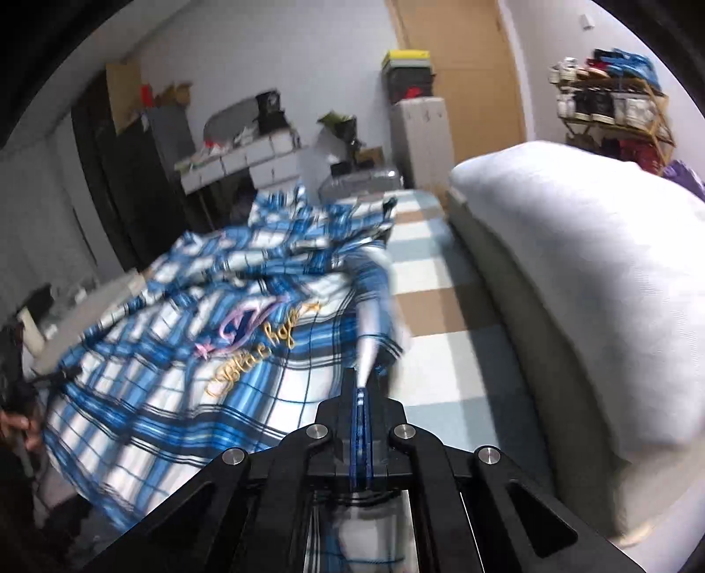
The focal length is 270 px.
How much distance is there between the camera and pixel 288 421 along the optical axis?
15.9 centimetres

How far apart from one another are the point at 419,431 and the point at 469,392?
0.310ft

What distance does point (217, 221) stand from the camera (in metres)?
1.84

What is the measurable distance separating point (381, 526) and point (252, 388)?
0.405 ft

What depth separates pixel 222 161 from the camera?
1406 mm

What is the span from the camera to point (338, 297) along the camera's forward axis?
247 millimetres

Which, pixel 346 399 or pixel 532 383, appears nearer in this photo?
pixel 346 399

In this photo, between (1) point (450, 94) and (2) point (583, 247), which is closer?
(2) point (583, 247)

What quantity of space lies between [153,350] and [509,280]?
351 mm

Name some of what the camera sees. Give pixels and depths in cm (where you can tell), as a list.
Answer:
- cover (436,335): 20.4 cm
- white pillow (595,282)
- shirt (185,353): 23.0 cm
- shoe rack (613,102)

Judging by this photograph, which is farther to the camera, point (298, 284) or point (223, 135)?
point (223, 135)

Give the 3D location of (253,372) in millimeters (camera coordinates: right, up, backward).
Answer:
(-78, -48, -186)

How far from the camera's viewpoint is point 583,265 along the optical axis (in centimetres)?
7.5

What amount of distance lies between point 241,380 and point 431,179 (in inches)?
60.97

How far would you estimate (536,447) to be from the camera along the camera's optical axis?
11.5cm

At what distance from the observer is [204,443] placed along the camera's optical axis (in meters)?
0.14

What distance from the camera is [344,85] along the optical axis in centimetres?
147.2

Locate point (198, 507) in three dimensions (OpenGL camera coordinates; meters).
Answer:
(-0.042, -0.052, -0.047)
